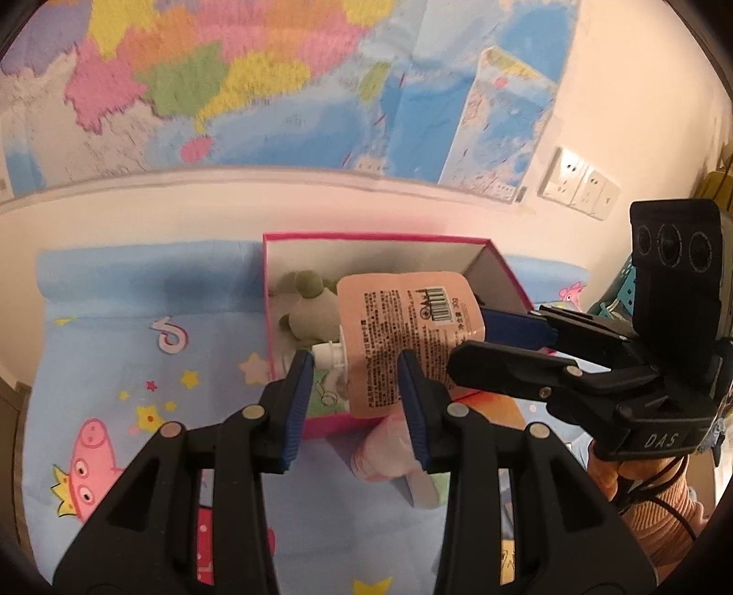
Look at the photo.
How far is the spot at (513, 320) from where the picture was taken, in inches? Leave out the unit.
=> 5.2
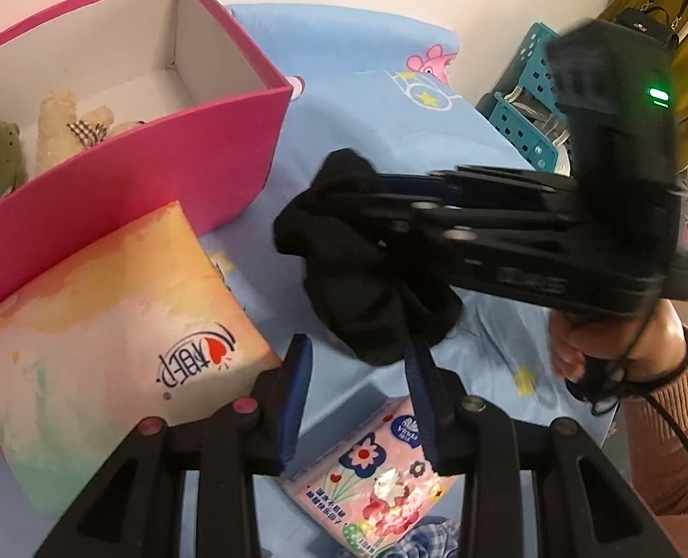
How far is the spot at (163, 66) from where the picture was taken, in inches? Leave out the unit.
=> 7.7
